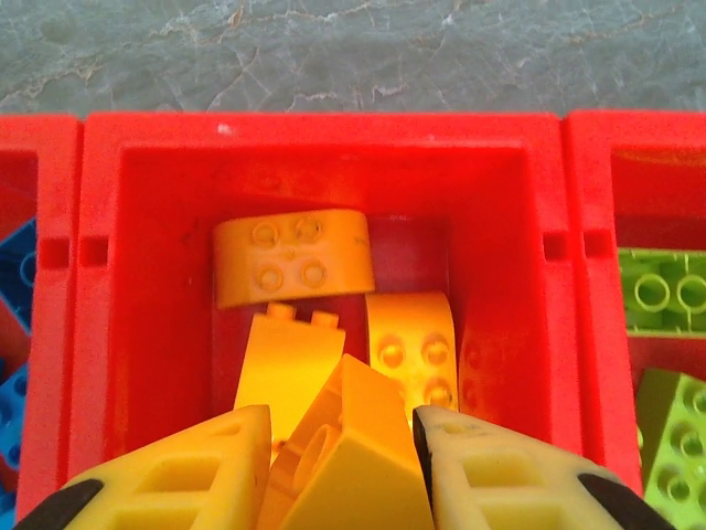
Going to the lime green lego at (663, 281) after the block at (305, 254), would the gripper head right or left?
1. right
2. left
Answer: 1.
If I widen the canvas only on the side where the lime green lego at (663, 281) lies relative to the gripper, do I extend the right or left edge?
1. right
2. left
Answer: 1.
